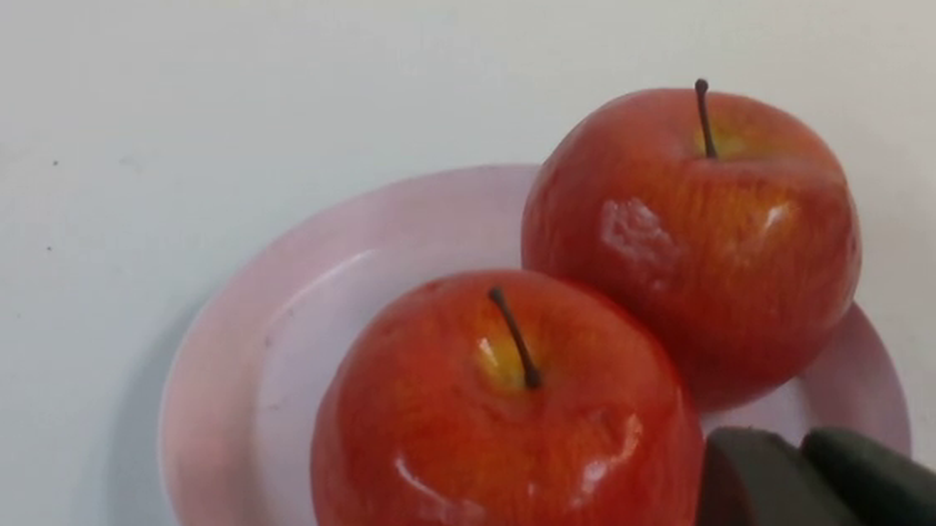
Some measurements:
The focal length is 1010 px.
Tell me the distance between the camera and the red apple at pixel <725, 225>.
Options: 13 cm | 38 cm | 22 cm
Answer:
22 cm
